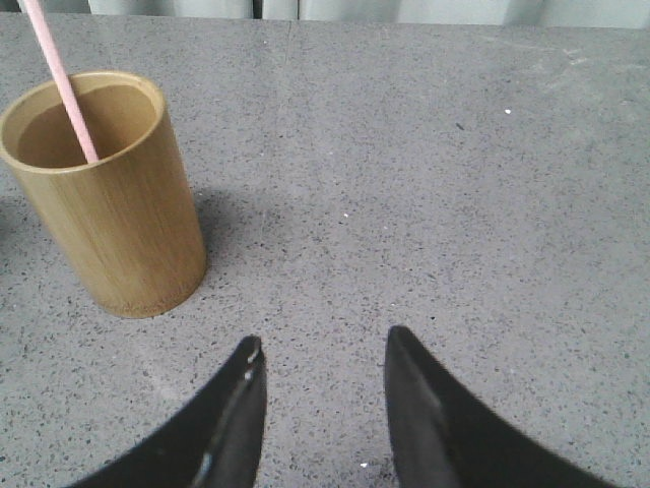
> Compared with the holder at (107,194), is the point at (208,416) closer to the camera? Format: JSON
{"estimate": true}
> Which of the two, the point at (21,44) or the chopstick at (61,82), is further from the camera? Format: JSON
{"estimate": "point at (21,44)"}
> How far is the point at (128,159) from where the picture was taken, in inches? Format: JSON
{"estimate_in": 9.2}
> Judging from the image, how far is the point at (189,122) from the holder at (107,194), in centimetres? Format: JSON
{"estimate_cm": 23.2}
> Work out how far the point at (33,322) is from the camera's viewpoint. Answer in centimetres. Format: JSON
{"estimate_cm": 31.7}
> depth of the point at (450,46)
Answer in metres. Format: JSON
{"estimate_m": 0.547}
